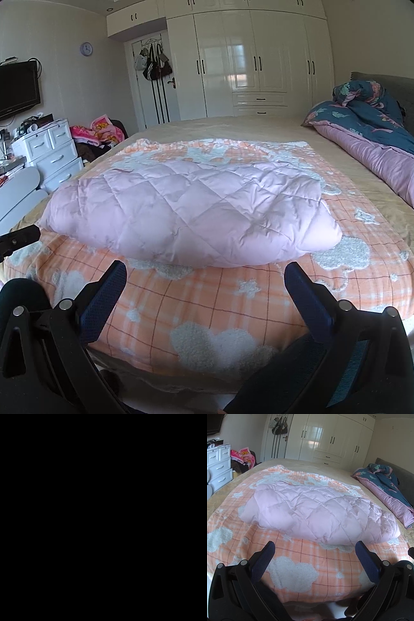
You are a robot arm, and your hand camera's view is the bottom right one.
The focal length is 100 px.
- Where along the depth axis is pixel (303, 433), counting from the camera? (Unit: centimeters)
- 189.6cm
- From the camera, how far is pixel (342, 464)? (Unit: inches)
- 98.6in
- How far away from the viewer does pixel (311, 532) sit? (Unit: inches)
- 9.2in
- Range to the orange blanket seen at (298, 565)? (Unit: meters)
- 0.232m
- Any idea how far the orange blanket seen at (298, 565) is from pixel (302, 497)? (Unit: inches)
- 7.3in
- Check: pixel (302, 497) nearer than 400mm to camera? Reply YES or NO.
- YES
